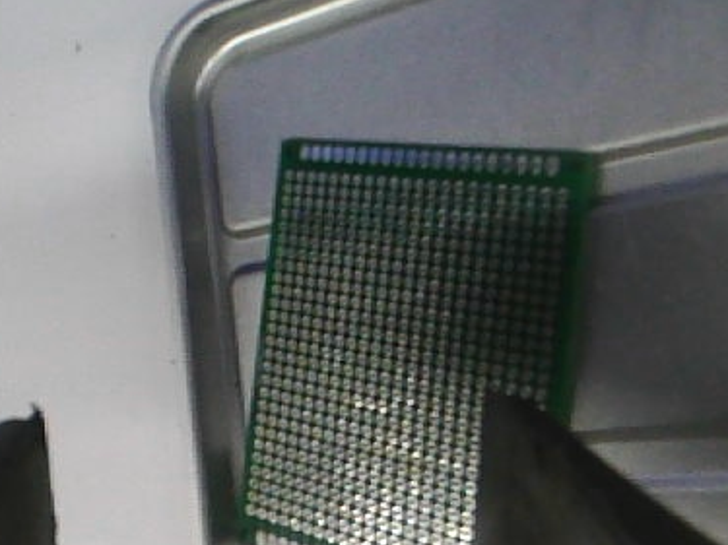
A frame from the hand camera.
In the image from the wrist camera, what shift lines the gripper up on the tray at (649, 2)?

6.0 centimetres right; 4.9 centimetres up

What's the sideways correction so the jaws line up with the green circuit board at (420, 293)?

2.8 centimetres right

What is the forward (approach-axis) distance from the jaw tips to the green circuit board at (420, 293)?

5.5 centimetres

What distance is the tray at (649, 2) from the camera at?

15.2 centimetres

